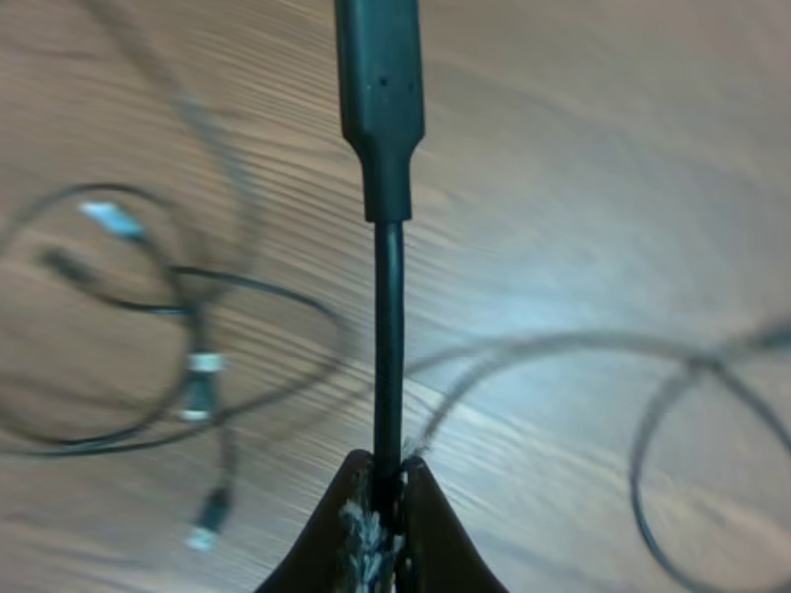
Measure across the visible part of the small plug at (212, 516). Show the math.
True span ≈ 4.1 cm
Edge pixels: (196, 549), (226, 488)
Span in the image = √((226 - 196)² + (549 - 488)²) = 68 px
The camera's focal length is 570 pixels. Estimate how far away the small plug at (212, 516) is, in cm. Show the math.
Depth = focal length × true span / span in the image = 570 × 4.1 / 68 = 34.4 cm
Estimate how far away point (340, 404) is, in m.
0.36
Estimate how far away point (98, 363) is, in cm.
35.2
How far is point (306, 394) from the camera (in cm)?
35.7
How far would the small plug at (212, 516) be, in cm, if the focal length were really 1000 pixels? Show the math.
Depth = focal length × true span / span in the image = 1000 × 4.1 / 68 = 60.3 cm
